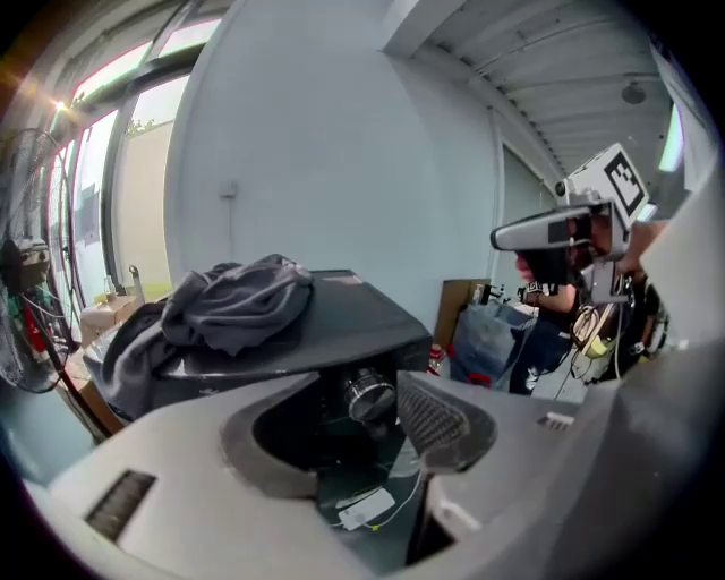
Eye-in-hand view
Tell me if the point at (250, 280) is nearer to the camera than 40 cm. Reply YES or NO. YES
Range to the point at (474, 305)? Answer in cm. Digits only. 122.0
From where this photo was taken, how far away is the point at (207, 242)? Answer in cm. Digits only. 65.8
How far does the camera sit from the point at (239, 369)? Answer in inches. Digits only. 5.8
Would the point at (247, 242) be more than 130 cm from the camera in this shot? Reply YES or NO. NO
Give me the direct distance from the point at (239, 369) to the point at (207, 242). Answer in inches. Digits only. 34.2
